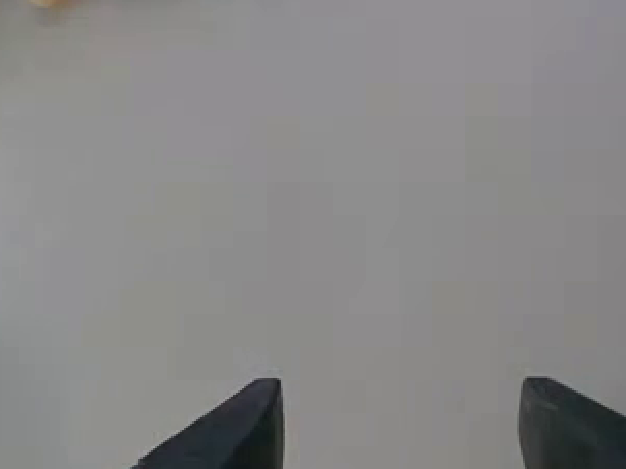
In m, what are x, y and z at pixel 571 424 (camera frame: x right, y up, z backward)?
(0.033, -0.024, -0.083)

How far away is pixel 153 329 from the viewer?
0.26 m

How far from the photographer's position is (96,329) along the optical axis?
10.79 inches

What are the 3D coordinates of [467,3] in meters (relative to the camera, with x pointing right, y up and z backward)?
(0.060, 0.089, -0.265)

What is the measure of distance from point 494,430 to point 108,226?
0.19 metres

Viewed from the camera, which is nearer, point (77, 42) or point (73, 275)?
point (73, 275)

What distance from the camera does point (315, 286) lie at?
0.779 ft

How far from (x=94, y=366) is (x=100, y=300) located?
0.094 feet

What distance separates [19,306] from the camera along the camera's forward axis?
299 mm

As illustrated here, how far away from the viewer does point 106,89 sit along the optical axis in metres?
0.34

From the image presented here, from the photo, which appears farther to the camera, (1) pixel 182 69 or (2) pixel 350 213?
(1) pixel 182 69

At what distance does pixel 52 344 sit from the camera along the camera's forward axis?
280mm

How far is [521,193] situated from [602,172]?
0.083 feet

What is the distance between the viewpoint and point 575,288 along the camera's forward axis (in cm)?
19.8

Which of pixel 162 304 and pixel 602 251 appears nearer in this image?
pixel 602 251

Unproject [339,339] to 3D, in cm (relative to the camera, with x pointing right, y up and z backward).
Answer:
(0.9, -3.6, -22.4)

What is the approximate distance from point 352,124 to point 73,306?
139mm

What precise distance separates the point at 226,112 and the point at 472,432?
0.17m

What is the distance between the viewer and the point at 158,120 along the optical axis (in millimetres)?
313

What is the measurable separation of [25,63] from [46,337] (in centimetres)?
17.5

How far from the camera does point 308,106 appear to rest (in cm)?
27.7

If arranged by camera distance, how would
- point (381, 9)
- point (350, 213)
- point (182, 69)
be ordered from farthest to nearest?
point (182, 69) → point (381, 9) → point (350, 213)

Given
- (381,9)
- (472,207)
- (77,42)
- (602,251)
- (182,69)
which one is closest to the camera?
(602,251)
